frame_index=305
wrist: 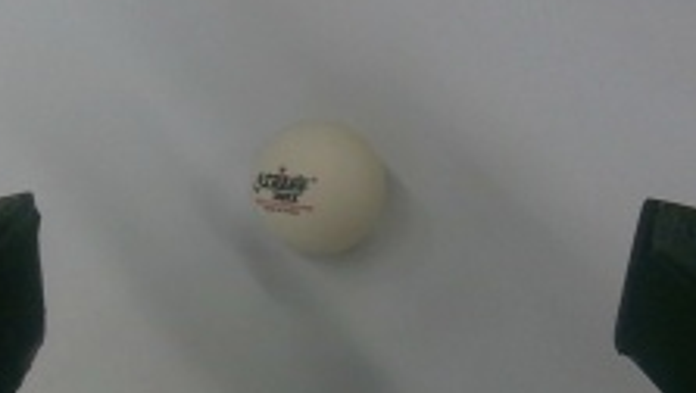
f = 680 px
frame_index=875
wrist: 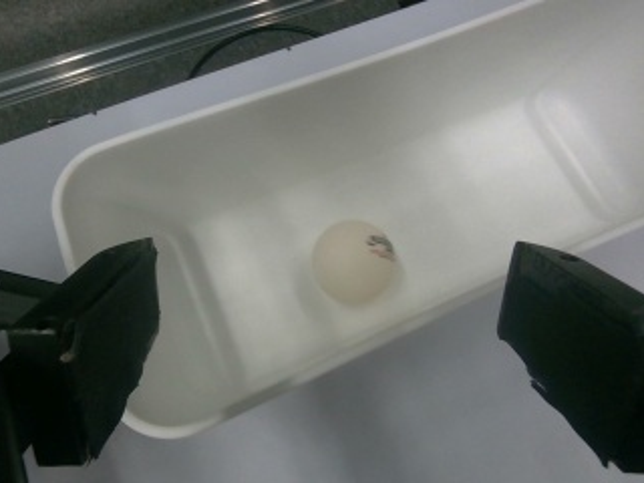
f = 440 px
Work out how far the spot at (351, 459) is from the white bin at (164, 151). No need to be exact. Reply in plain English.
The vector from the spot at (351, 459) to the white bin at (164, 151) has a length of 165 millimetres.
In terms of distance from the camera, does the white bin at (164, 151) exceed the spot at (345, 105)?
nope
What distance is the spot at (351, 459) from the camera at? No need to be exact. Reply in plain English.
The image puts the spot at (351, 459) at a depth of 212 millimetres.
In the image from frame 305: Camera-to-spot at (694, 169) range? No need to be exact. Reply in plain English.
The spot at (694, 169) is at a depth of 253 millimetres.
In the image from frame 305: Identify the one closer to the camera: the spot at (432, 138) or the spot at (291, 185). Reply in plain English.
Of the spot at (291, 185) and the spot at (432, 138), the one nearer the lens is the spot at (291, 185).
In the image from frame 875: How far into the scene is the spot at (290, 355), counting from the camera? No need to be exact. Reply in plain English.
The camera is separated from the spot at (290, 355) by 222 millimetres.
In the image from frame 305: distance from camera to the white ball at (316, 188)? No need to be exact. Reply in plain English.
The distance from the camera to the white ball at (316, 188) is 184 millimetres.
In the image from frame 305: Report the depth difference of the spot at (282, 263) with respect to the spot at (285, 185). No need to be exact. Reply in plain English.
Relative to the camera, the spot at (282, 263) is deeper than the spot at (285, 185) by 31 millimetres.
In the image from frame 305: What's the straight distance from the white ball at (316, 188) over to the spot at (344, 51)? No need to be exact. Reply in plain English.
Straight-line distance, the white ball at (316, 188) to the spot at (344, 51): 80 millimetres.
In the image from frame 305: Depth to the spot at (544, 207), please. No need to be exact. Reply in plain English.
Along the camera's viewing axis, the spot at (544, 207) is 238 millimetres out.
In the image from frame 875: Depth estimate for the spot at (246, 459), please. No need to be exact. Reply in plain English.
From the lens, the spot at (246, 459) is about 207 millimetres away.
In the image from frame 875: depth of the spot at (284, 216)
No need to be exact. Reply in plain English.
The distance between the lens and the spot at (284, 216) is 241 millimetres.
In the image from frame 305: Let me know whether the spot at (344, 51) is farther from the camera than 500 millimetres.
nope
